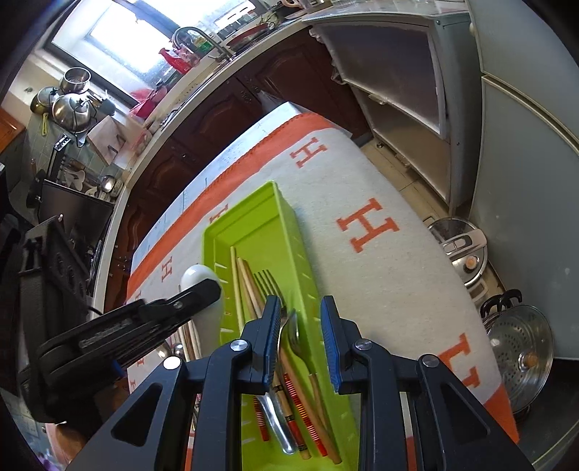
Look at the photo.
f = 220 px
1. how far is the point at (396, 312) from the point at (254, 170) in real life
I need it in centimetres. Round it.
30
2. For this image, determine the depth of the point at (297, 253). I need it in centimetres. Round it.
20
3. 17 cm — is the point at (333, 310) closer than that to the camera? Reply YES or NO.
YES
4. Please tell me the depth of the point at (451, 124) as seen from the camera. I need it in centimetres. Round it.
36
5. Pick the farther one: the point at (254, 170) or the point at (122, 326).
point at (254, 170)
6. Range to the point at (396, 312)? I need it in centimetres. Round it.
16
7. i need the depth for the point at (390, 342)
I need it in centimetres. Round it.
15
8. Find the real distance, not the image one, between the point at (333, 310) and the point at (451, 124). I need it in centimetres. Round it.
53
